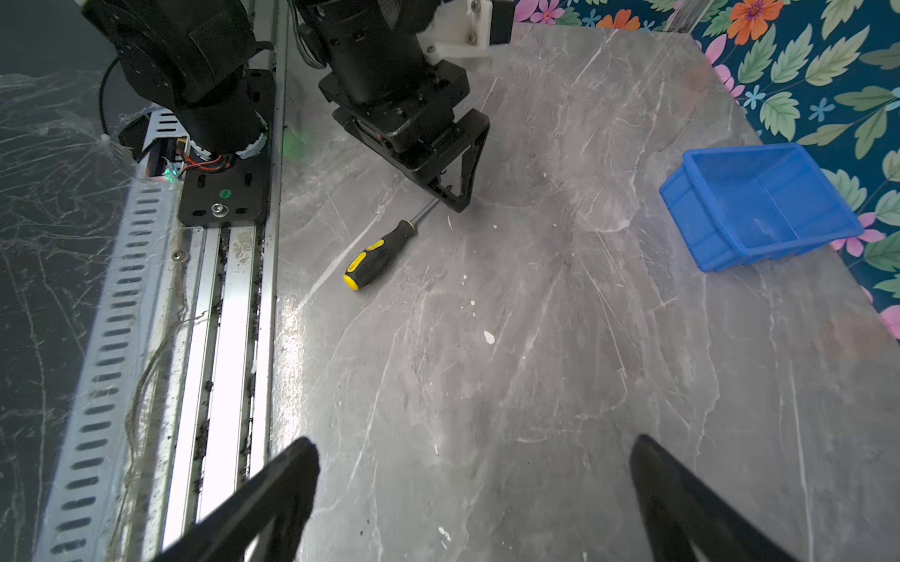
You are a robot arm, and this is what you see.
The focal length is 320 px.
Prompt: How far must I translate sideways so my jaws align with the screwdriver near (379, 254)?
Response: Left: 0.078 metres.

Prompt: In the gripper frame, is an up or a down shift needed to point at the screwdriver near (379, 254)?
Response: Down.

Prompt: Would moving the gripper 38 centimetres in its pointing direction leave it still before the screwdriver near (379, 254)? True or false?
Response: False.

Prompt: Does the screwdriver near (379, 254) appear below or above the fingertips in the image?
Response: Above.

